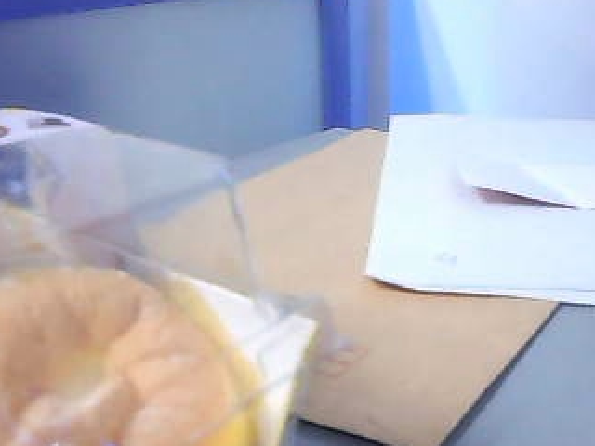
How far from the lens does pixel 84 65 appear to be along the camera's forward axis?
0.510m

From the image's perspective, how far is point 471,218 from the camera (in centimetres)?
30.4

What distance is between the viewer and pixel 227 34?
1.946 feet

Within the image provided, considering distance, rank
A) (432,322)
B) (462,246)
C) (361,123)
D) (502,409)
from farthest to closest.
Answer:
(361,123)
(462,246)
(432,322)
(502,409)

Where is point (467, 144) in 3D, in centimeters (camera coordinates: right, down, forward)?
(8.0, -3.7, 39.2)

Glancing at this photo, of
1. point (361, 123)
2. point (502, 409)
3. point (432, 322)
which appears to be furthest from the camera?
point (361, 123)

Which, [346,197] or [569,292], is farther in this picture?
[346,197]

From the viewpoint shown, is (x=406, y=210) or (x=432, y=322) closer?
(x=432, y=322)

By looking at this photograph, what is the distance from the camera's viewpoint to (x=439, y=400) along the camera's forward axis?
7.77 inches

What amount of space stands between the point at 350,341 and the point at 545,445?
0.208ft

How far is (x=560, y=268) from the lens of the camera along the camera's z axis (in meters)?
0.263

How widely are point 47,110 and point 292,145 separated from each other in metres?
0.167

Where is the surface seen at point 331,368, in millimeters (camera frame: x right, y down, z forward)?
(9, 37, 214)

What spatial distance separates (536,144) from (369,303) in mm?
181

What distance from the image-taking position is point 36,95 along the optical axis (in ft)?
1.610

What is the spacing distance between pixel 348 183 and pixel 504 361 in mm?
150

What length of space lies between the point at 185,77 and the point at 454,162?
26.1cm

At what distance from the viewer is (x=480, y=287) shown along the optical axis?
25.2cm

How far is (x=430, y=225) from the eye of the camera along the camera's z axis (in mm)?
298

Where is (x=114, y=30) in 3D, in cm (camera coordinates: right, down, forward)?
(-10.8, -11.4, 52.0)

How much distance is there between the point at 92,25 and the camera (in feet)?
1.666

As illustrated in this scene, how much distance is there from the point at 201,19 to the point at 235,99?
66 millimetres

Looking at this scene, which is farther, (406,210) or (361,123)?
(361,123)
